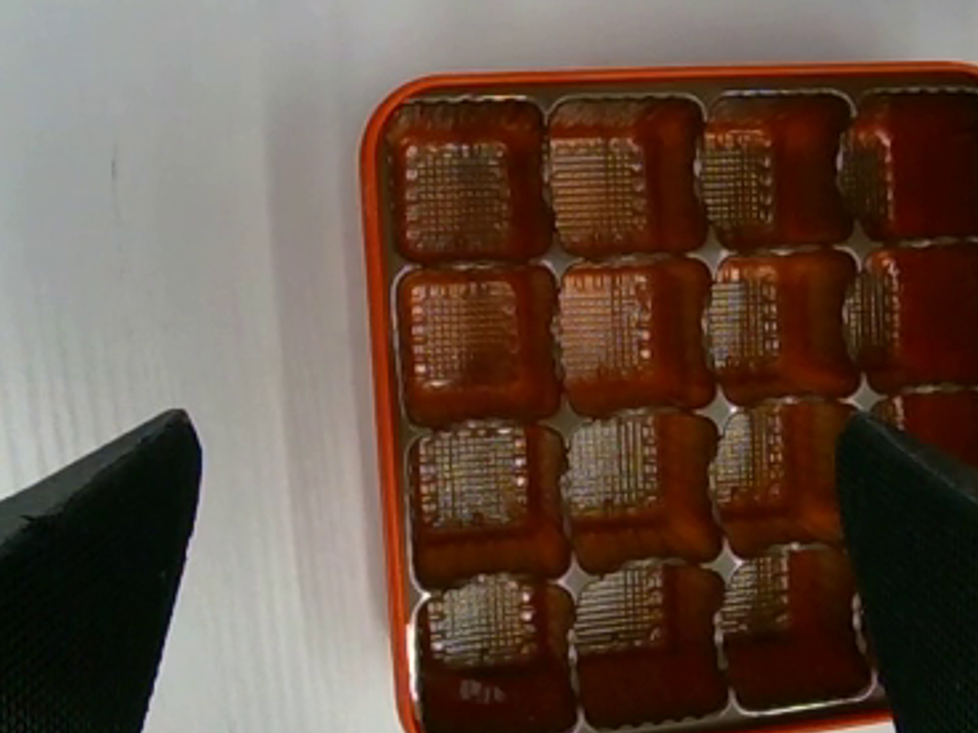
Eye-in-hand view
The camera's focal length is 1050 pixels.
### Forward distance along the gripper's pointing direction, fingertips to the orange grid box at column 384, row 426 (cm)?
Around 6.6 centimetres

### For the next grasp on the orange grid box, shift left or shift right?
Left

